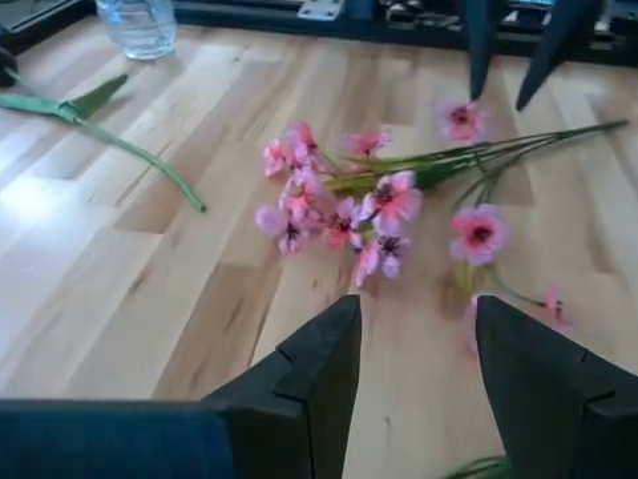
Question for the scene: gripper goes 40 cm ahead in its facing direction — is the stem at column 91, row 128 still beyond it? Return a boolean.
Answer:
False
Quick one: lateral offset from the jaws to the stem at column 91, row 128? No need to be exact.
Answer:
27 cm left.
